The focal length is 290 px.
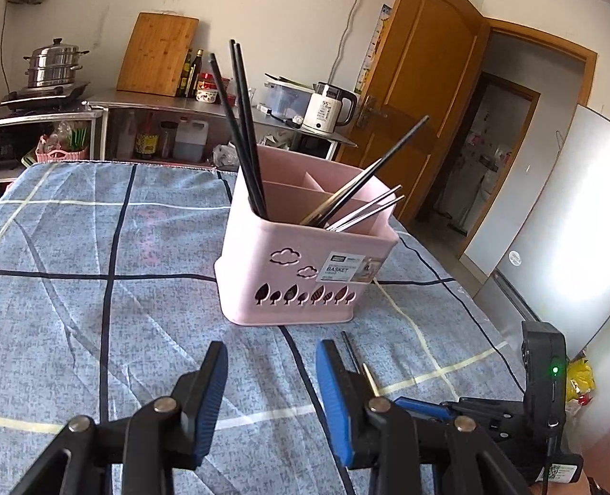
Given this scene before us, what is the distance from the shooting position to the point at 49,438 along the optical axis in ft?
0.338

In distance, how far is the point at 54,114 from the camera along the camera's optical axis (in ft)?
2.252

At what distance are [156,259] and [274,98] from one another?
1.319m

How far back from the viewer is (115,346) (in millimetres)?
186

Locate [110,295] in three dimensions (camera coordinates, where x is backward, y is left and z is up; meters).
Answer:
(-0.222, 0.175, -0.041)

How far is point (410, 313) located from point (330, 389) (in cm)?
31.3

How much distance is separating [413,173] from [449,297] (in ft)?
5.016

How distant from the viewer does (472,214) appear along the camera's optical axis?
367.5 cm

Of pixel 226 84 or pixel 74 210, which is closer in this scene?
pixel 74 210

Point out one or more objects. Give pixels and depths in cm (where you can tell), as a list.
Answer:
- steamer pot (52, 65)
- white fridge (585, 232)
- kettle (329, 108): 120.8 cm
- pink chopstick basket (298, 251): 23.6 cm
- wooden door (422, 74): 135.9 cm
- blue checked tablecloth (83, 279): 22.1 cm

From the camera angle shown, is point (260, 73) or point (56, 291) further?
point (260, 73)

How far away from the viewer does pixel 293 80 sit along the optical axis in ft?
4.878

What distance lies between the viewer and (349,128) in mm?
1429

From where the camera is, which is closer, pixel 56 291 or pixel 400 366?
pixel 56 291

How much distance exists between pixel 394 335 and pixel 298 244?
0.175 m

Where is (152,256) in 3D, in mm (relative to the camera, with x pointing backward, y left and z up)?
(-284, 161, -7)

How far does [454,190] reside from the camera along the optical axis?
3.455 m

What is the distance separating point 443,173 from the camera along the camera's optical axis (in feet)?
10.380
